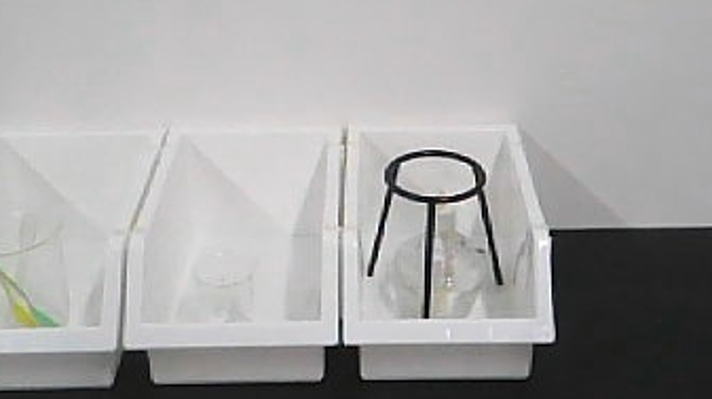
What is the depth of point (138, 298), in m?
0.762
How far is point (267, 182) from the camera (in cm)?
94.5
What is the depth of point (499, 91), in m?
0.927
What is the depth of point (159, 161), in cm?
88.4
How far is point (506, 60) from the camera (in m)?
0.919
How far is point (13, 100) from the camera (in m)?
0.921
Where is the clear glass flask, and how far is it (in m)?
(461, 273), 0.874 m
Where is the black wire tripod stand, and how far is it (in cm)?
(432, 178), 94.5 cm
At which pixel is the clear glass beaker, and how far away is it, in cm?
(222, 275), 90.2 cm
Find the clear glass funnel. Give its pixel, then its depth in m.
(34, 277), 0.908 m
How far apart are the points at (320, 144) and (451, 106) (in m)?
0.123
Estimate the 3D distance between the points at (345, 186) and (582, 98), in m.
0.234
